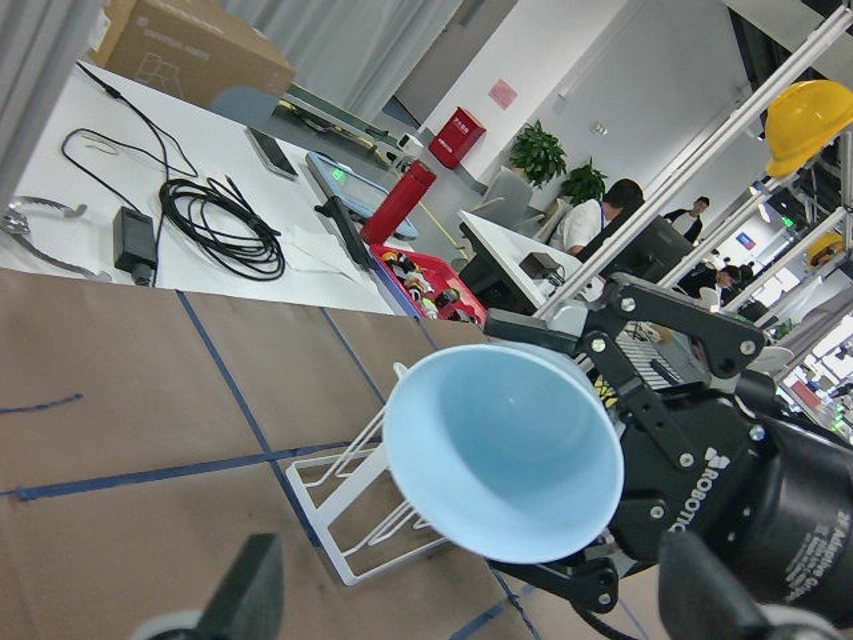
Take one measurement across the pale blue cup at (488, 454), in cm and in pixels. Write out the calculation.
Real span ≈ 8.6 cm
Opposite edges: (389, 462), (618, 445)
Span in the image = sqrt((618 - 389)^2 + (462 - 445)^2) = 230 px
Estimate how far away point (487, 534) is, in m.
0.238
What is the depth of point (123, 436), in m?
0.535
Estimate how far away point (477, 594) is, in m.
0.704
